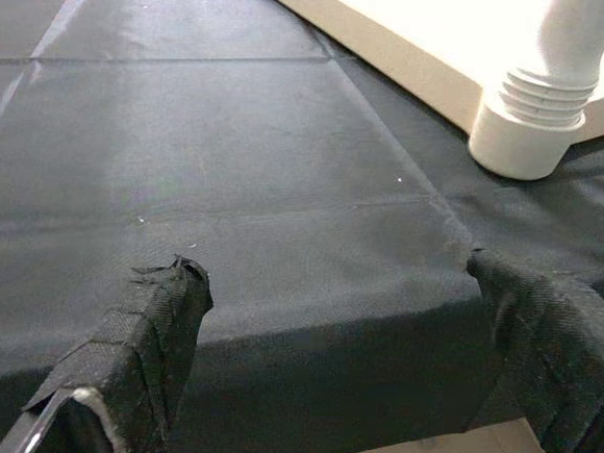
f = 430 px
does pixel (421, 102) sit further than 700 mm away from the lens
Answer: No
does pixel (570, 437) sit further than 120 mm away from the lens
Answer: No
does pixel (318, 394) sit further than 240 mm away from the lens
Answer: No
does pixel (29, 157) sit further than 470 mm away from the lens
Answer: No
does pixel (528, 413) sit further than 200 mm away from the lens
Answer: No
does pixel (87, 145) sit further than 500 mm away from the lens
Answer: No
